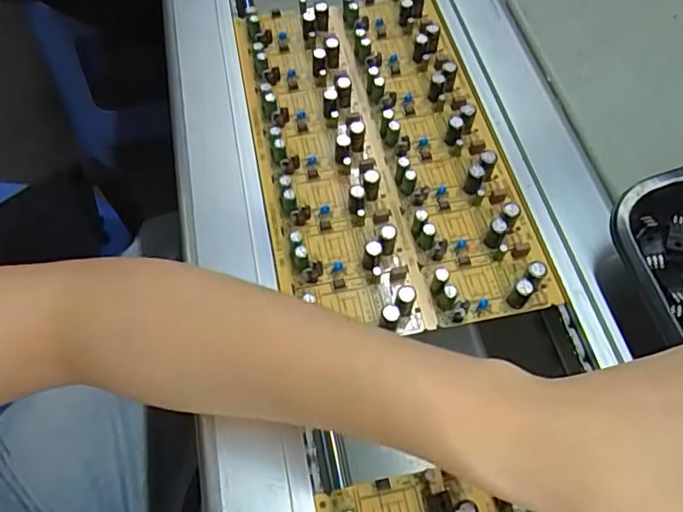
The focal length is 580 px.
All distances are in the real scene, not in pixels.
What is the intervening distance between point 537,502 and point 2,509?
42.0 centimetres

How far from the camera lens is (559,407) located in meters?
0.179

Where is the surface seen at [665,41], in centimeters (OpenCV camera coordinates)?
(21.9, -14.5, 39.0)

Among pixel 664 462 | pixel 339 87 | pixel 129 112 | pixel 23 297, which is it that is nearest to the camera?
pixel 664 462

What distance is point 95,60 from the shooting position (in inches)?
39.10

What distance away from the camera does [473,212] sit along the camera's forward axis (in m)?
0.340

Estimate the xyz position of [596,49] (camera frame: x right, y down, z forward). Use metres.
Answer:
(0.172, -0.139, 0.389)

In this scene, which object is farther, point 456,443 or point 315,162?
point 315,162

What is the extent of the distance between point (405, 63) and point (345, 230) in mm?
142

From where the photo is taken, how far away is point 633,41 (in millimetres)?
391

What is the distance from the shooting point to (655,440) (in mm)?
163

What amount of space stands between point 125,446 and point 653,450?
16.97 inches

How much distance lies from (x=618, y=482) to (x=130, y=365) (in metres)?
0.184

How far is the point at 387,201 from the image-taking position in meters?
0.345

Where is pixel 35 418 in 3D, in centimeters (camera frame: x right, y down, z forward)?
(-24.8, 13.2, 46.4)

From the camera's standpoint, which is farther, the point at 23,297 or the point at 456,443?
the point at 23,297

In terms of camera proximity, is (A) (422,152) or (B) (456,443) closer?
(B) (456,443)

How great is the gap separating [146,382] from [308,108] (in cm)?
20.8

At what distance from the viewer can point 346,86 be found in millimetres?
368

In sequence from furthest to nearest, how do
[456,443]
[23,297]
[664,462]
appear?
[23,297], [456,443], [664,462]

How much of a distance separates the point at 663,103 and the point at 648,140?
3.0 centimetres

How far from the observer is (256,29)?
40.0 centimetres

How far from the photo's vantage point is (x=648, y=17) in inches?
15.87
